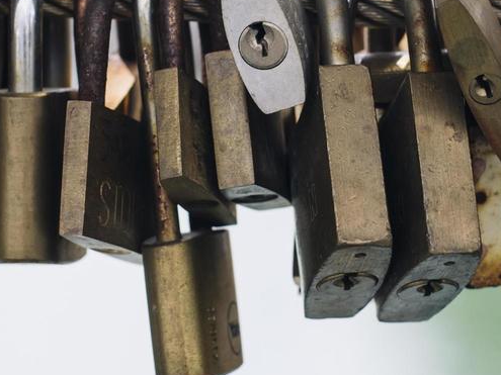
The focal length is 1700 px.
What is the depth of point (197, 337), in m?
0.32
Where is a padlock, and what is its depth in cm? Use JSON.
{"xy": [177, 252], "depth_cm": 31.3}
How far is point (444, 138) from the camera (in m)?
0.30
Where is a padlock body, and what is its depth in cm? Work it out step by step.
Position in the image: (338, 195)
Opposite edges: (338, 65), (341, 314)
Span in the image = √((341 − 338)² + (314 − 65)²) = 249 px
Physical span ≈ 4.4 cm
Depth = focal length × physical span / span in the image = 1700 × 4.4 / 249 = 30.0 cm
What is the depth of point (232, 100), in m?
0.31
